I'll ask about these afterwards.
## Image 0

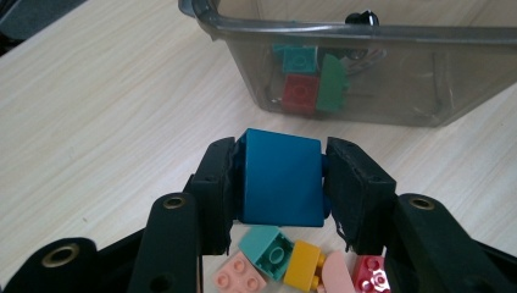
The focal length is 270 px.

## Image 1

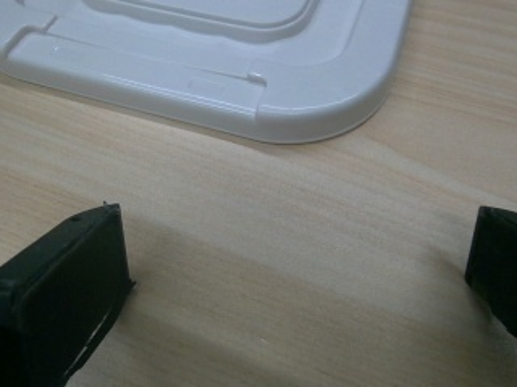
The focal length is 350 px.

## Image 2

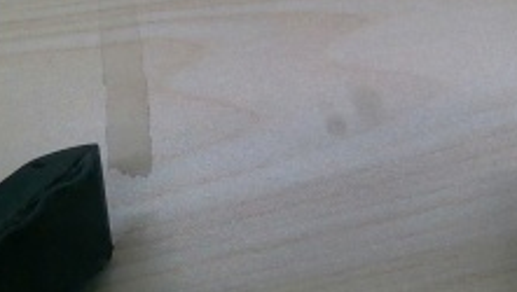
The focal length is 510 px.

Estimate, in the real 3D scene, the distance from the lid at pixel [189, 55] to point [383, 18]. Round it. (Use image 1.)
Around 7cm.
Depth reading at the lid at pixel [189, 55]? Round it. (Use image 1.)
Around 12cm.
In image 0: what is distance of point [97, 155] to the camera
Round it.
Around 29cm.
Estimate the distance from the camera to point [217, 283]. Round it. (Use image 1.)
Around 10cm.
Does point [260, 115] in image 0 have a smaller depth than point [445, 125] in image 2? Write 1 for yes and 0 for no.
0
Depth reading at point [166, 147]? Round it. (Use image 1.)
Around 12cm.
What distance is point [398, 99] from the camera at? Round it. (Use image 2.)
Around 11cm.
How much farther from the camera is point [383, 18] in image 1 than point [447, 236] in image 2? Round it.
3cm.
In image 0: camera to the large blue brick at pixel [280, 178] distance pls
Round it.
Around 10cm.
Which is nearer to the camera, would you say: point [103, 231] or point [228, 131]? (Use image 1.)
Point [103, 231].
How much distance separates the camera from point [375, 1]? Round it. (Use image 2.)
Around 12cm.
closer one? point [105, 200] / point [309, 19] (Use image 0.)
Point [105, 200].
